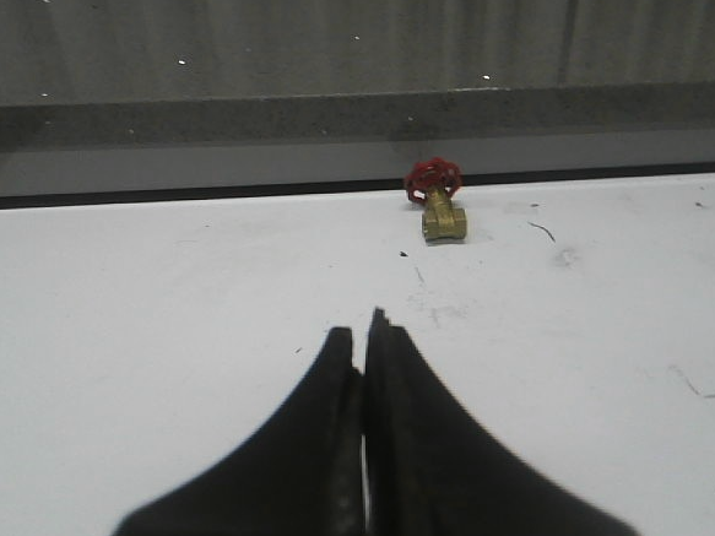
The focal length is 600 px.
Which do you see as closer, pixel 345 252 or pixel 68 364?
pixel 68 364

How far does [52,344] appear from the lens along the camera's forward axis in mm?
400

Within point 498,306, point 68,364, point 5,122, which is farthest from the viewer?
point 5,122

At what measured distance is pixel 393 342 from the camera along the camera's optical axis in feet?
0.358

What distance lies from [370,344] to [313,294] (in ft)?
1.049

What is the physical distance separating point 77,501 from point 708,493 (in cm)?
30.8

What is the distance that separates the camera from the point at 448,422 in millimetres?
84

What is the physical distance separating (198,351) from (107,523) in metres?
0.119

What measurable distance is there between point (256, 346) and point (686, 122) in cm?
44.4

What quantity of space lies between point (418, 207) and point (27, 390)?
332 millimetres

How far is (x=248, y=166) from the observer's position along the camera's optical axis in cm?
55.9

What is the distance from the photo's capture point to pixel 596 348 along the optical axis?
388 mm

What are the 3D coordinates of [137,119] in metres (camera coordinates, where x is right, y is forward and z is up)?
(-0.191, 0.524, 0.129)

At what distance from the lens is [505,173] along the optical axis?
57.9 centimetres

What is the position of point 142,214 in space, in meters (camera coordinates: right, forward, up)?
(-0.191, 0.541, 0.048)

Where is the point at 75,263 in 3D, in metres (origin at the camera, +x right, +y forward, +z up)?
(-0.220, 0.478, 0.004)

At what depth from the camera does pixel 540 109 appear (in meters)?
0.536

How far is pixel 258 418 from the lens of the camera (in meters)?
0.346

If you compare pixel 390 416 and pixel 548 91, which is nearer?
pixel 390 416

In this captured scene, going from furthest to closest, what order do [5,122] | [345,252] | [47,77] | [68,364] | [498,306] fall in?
[47,77] > [5,122] > [345,252] > [498,306] > [68,364]

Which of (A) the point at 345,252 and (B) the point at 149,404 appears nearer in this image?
(B) the point at 149,404

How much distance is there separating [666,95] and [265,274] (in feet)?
1.282

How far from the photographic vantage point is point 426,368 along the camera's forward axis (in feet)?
0.331
